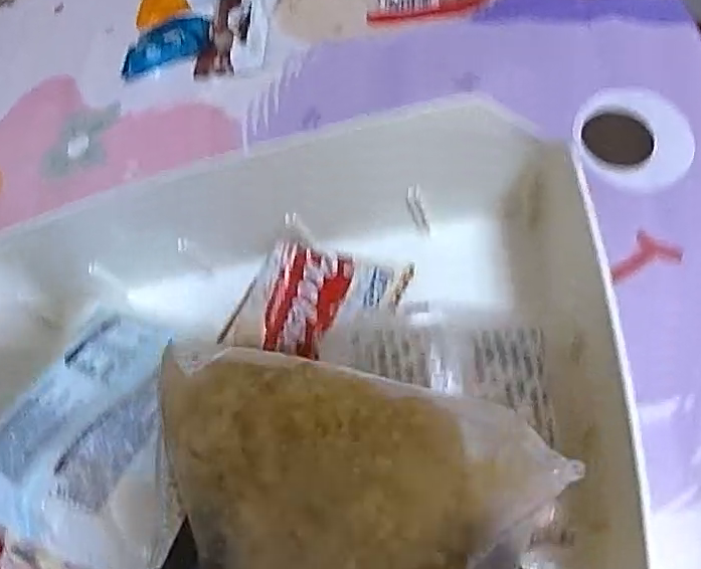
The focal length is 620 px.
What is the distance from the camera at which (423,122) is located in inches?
9.28

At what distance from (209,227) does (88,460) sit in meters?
0.126

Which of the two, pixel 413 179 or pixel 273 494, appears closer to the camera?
pixel 273 494

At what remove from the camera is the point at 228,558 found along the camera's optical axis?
3.83 inches

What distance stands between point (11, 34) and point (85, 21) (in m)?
0.125

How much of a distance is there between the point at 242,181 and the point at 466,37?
18.4cm

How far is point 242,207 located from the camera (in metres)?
0.282

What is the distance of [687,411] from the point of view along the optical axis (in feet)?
0.786

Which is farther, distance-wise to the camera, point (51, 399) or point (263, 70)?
point (263, 70)

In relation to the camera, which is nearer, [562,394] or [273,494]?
[273,494]

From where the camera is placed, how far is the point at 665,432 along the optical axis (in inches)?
9.41

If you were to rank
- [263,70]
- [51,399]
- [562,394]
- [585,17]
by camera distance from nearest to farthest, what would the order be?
1. [562,394]
2. [51,399]
3. [585,17]
4. [263,70]

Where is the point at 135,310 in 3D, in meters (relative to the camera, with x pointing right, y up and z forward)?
(-0.125, -0.013, 0.343)

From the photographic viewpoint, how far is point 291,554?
92 millimetres

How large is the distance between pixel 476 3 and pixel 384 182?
0.587ft

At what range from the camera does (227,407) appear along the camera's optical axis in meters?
0.115

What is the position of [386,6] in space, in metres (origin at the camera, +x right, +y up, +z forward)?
(0.025, 0.188, 0.385)

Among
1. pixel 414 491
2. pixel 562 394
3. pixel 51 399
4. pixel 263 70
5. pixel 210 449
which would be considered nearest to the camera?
pixel 414 491

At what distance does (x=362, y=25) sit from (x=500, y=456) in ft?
1.167

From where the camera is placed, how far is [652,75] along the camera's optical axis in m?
0.309

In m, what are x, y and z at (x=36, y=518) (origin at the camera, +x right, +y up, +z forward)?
(-0.128, -0.092, 0.214)

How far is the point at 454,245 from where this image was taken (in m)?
0.299

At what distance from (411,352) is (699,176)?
185mm
